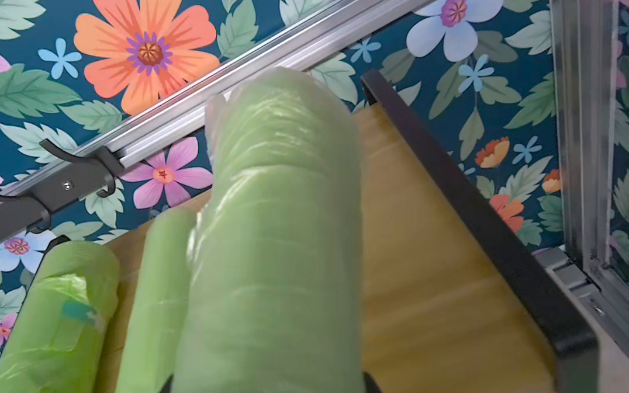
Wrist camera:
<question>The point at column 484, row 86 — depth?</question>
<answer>42.0 cm.</answer>
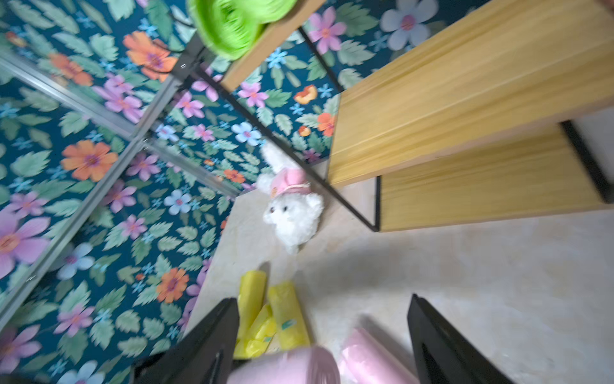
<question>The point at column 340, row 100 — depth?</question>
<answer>39.1 cm.</answer>
